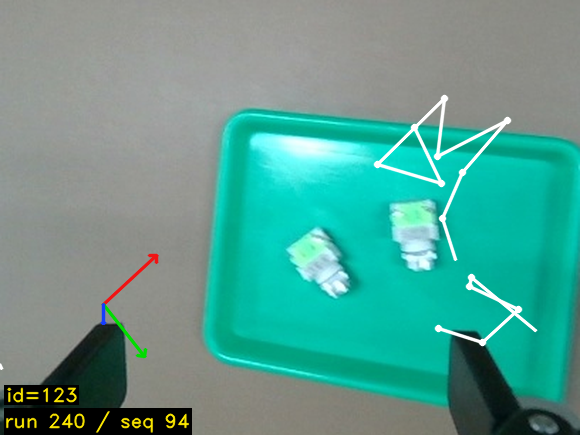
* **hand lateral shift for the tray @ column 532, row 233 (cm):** right: 20.3
